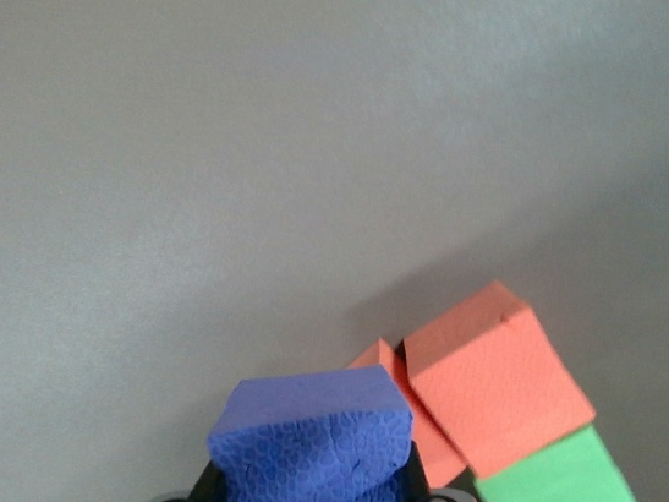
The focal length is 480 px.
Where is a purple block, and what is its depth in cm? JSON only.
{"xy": [301, 443], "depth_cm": 13.0}
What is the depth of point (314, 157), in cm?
24.9
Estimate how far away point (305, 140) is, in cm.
24.7
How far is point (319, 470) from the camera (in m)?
0.131
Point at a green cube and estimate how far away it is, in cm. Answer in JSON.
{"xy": [572, 480], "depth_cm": 21.2}
